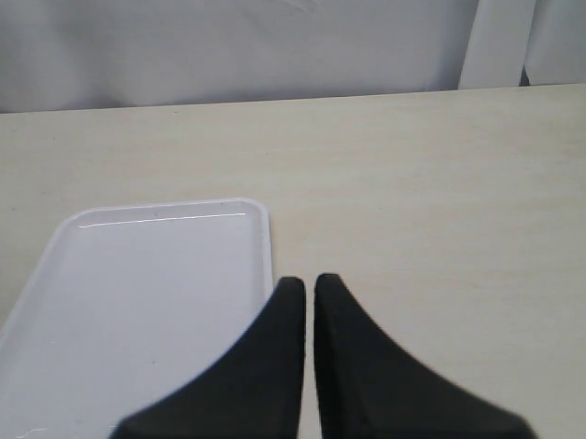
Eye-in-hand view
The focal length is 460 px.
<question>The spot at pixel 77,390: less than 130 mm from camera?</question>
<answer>No.</answer>
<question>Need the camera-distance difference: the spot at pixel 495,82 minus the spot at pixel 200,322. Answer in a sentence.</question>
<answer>The difference in camera distance, the spot at pixel 495,82 minus the spot at pixel 200,322, is 340 mm.</answer>
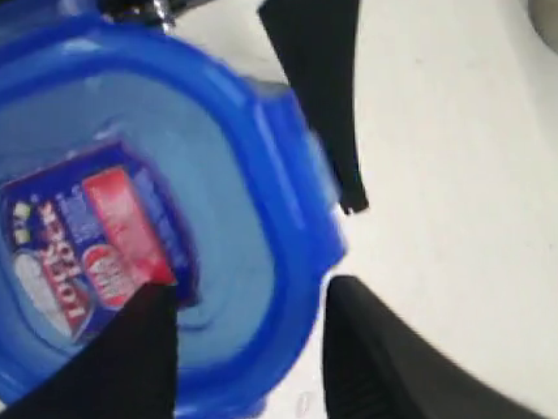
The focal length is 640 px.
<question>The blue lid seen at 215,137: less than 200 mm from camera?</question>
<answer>Yes.</answer>
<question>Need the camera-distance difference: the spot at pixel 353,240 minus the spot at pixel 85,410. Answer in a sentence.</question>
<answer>The difference in camera distance, the spot at pixel 353,240 minus the spot at pixel 85,410, is 245 mm.</answer>
